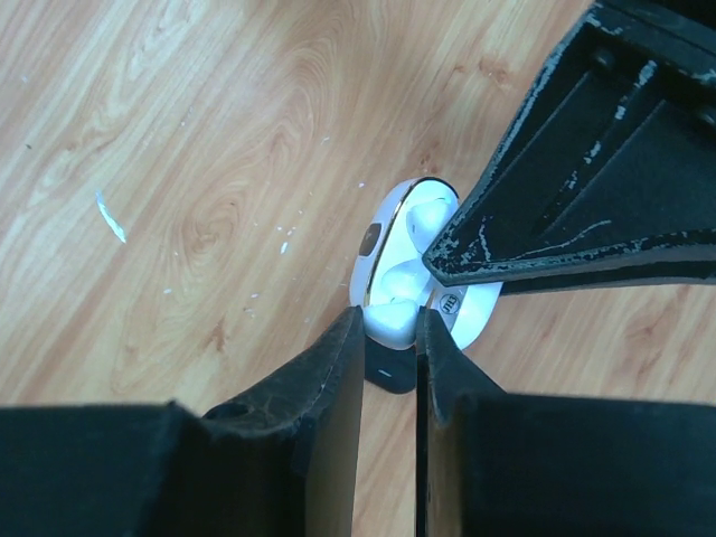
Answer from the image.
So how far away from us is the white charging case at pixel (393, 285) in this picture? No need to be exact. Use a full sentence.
The distance from the camera to the white charging case at pixel (393, 285) is 0.16m.
